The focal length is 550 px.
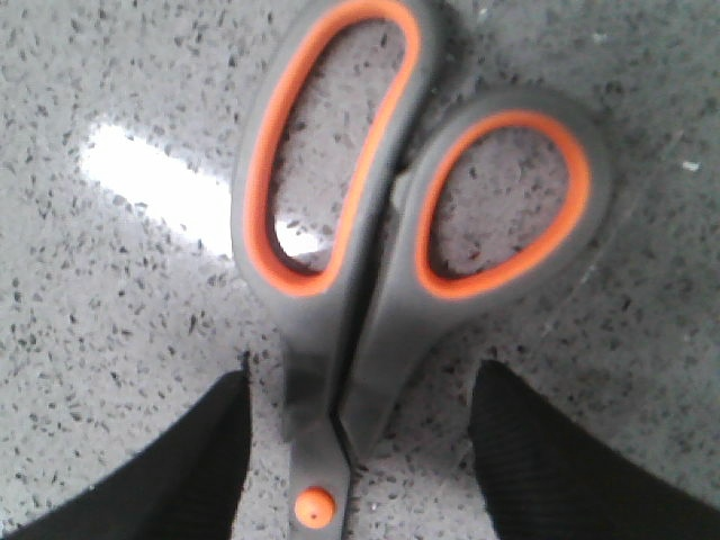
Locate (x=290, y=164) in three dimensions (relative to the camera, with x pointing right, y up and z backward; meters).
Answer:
(-0.017, 0.022, -0.128)

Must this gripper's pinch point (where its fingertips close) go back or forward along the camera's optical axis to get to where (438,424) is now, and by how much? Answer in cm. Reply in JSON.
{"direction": "forward", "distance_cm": 2.1}

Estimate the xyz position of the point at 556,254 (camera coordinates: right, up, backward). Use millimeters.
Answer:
(42, 1, -120)

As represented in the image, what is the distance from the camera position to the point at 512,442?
91 mm

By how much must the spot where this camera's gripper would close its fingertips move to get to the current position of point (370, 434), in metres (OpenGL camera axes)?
(0.001, -0.010, -0.015)

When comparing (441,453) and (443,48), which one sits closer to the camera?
(443,48)

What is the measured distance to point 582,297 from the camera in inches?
5.08

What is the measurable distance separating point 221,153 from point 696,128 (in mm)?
106

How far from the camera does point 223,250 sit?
13.3 centimetres

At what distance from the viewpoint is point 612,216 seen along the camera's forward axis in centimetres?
12.5

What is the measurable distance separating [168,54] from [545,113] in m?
0.084

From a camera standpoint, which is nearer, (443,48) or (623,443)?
(443,48)

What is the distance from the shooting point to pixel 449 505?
0.142 metres

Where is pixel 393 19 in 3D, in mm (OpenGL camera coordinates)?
(6, 47, -110)

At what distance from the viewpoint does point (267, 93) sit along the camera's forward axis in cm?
12.0

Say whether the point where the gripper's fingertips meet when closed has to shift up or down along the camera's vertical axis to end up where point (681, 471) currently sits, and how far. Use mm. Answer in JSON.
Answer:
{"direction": "down", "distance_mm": 20}

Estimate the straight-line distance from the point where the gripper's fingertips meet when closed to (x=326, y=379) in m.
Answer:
0.016

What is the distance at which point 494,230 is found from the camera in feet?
0.415

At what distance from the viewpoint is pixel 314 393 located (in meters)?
0.131

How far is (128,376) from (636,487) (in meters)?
0.119

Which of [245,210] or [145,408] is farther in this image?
[145,408]

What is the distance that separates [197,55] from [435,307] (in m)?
0.078

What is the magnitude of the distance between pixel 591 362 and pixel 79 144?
0.434 ft

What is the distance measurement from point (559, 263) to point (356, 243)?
1.77 inches

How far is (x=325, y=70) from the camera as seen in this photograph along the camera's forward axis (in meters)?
0.123
